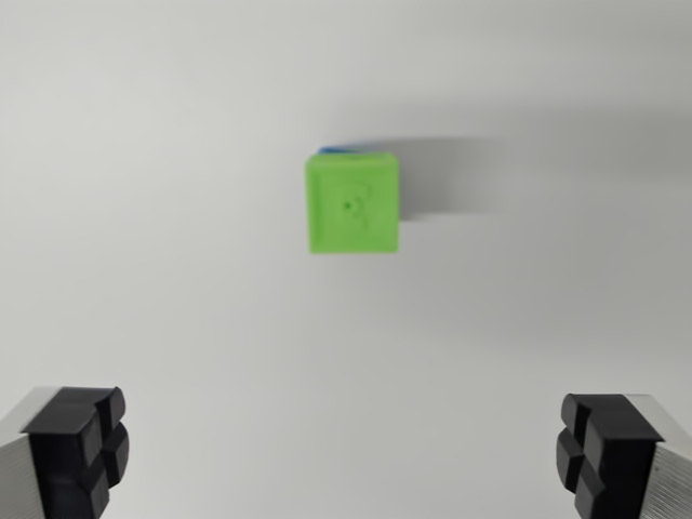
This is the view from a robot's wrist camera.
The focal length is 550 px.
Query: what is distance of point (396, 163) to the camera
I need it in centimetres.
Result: About 31.8cm.
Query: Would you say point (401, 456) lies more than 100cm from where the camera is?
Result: Nope.
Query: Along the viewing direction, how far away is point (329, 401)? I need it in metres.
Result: About 0.477m.
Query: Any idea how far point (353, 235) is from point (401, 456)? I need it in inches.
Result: About 10.0in.
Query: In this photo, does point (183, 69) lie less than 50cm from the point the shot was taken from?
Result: Yep.
